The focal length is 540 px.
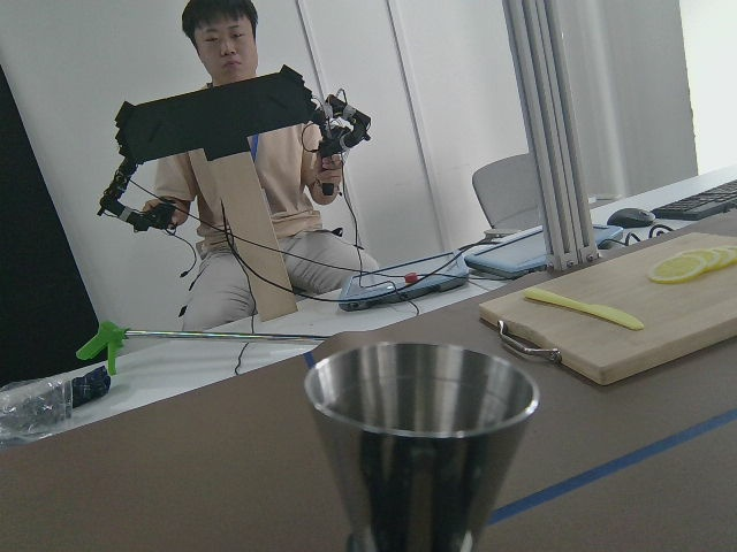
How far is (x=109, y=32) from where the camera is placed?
7.305 feet

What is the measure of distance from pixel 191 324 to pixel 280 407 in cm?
92.1

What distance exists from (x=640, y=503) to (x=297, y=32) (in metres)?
2.52

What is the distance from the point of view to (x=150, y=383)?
1.05 metres

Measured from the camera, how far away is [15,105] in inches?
84.02

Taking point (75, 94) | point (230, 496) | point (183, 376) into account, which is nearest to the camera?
point (230, 496)

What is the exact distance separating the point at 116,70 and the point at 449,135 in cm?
155.8

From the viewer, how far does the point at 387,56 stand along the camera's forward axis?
2579mm

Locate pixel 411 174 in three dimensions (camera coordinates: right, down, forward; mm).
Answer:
(216, -532, 2714)

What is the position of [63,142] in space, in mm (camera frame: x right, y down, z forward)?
(-1277, -574, 2235)

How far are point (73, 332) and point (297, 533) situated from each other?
2268mm

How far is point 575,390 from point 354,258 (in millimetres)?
1138

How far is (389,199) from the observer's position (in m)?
2.71

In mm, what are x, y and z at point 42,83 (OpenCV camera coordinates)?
(-1337, -802, 2179)

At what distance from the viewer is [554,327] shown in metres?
0.54

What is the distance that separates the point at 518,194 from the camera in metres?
2.39

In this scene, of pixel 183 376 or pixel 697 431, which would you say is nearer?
pixel 697 431

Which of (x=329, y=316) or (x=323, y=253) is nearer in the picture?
(x=329, y=316)

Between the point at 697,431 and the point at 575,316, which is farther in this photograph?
the point at 575,316

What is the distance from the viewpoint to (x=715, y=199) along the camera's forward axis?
1.27 m

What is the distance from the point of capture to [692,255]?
60.2 cm

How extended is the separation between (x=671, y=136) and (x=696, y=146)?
121 millimetres

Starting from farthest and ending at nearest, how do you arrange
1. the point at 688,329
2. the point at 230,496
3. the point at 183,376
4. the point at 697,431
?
the point at 183,376 → the point at 688,329 → the point at 230,496 → the point at 697,431
